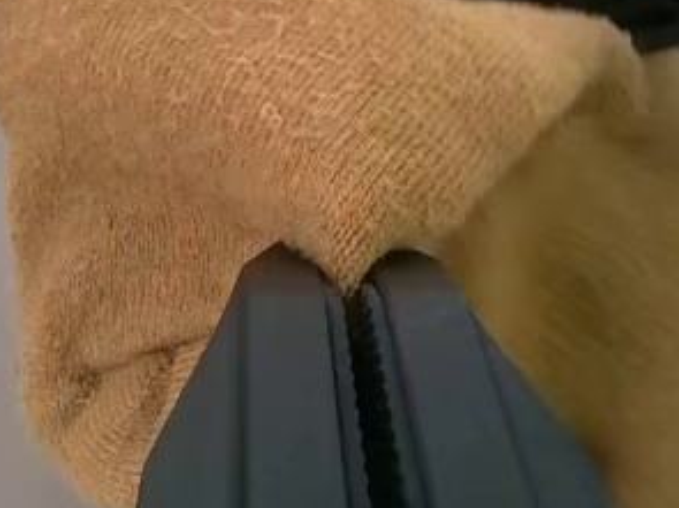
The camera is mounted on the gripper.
Compared with the point at (367, 453), is the point at (611, 35) farther from the camera? (yes/no)

Yes.

Looking at this photo, what's the depth of the point at (475, 499)?

64 millimeters.

What's the distance to the point at (196, 497) from the camera position?

63 millimeters.

Does the point at (116, 329) lie beyond 230 millimeters of the camera? (yes/no)

No.

Let me know the depth of the point at (238, 113).

94 millimeters.

how far is it the point at (196, 497) to the point at (176, 483)

2 millimeters.

Judging from the image, how far is the point at (238, 113) from the point at (116, 329)?

38 millimeters.

What's the camera depth reading for the point at (176, 483)?

64 millimeters.

